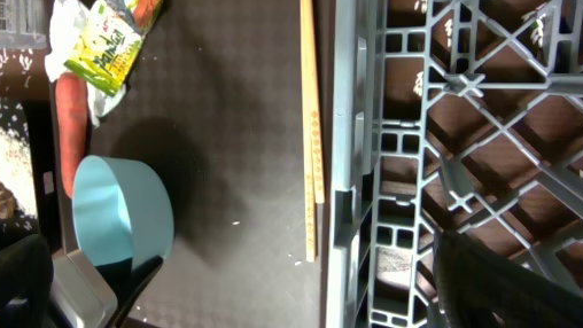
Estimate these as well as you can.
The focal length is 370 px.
> Should the operator aim the camera further left or right to push the light-blue cup out of the frame sooner?
right
> Which side edge, left or right, could the orange carrot reach only after the longer sideways trip?
right
> Reading the image from its top edge downward, does the orange carrot come after the light-blue cup?
no
